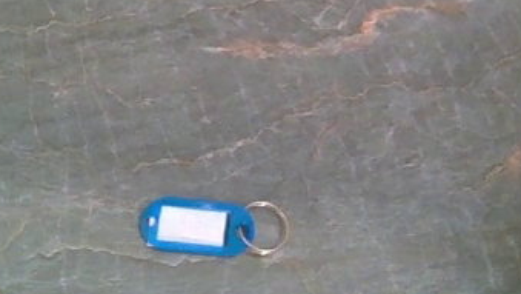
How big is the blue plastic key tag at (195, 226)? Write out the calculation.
True size: about 6.5 cm
Edges: (140, 223), (285, 232)
Size in pixels = sqrt((285 - 140)^2 + (232 - 223)^2) = 145 px
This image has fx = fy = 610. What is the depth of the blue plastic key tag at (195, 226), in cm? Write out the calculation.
Distance = focal length * true size / size in pixels = 610 * 6.5 / 145 = 27.3 cm
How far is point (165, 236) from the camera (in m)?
0.249
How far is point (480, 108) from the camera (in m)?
0.348
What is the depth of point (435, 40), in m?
0.356
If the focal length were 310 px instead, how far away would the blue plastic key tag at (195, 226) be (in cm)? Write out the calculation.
Distance = focal length * true size / size in pixels = 310 * 6.5 / 145 = 13.9 cm
